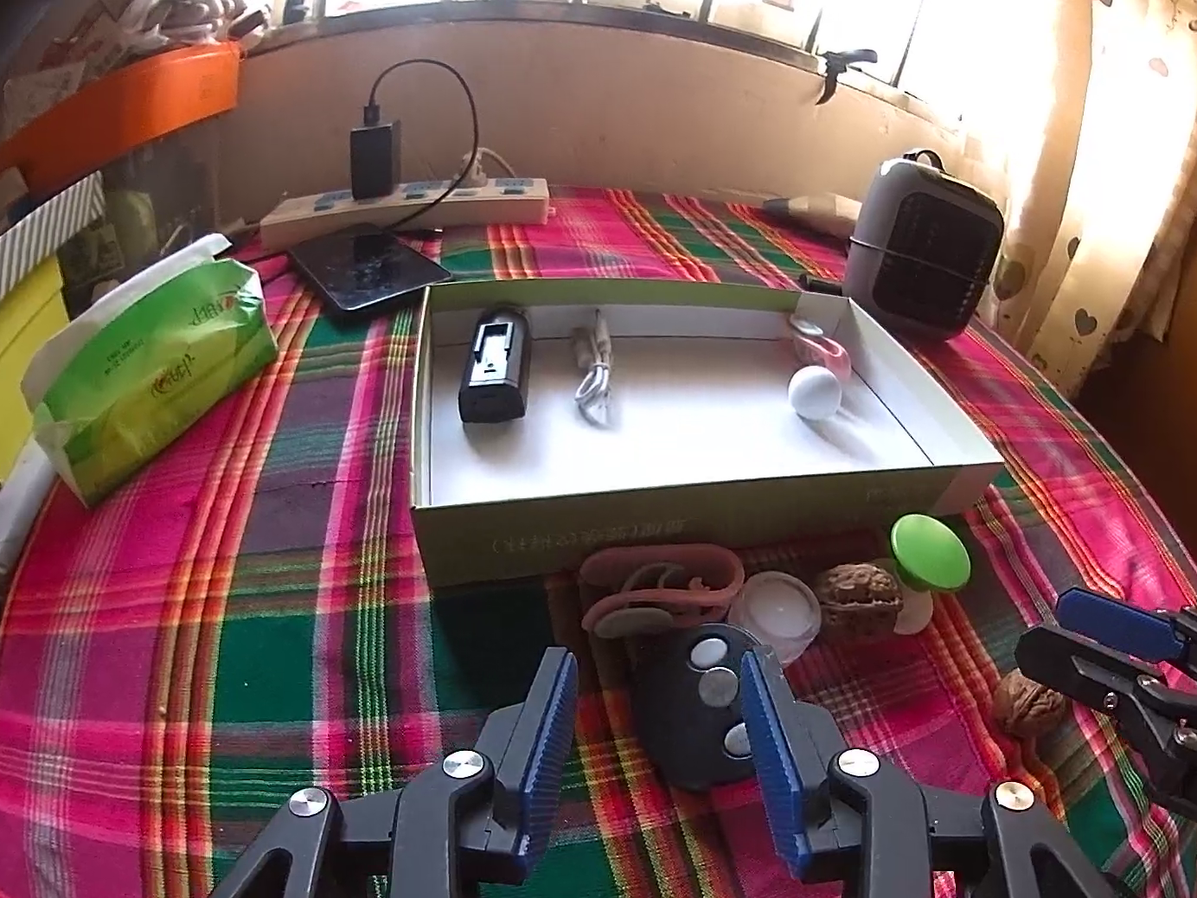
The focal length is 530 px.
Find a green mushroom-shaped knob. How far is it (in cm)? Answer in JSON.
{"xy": [929, 557], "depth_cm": 16.4}
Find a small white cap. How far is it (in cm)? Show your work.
Pixel: (780, 613)
Opposite edges: (743, 584), (813, 640)
Size in the image = √((813 − 743)² + (640 − 584)²) = 90 px
Real size ≈ 2.7 cm
Distance from the camera = focal length × real size ÷ size in the image = 530 × 2.7 ÷ 90 = 15.9 cm
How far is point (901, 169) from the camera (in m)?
0.276
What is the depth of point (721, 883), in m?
0.115
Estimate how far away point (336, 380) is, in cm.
21.4
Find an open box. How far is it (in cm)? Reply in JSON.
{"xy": [685, 509], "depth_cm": 16.0}
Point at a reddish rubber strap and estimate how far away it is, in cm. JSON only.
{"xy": [659, 583], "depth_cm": 15.9}
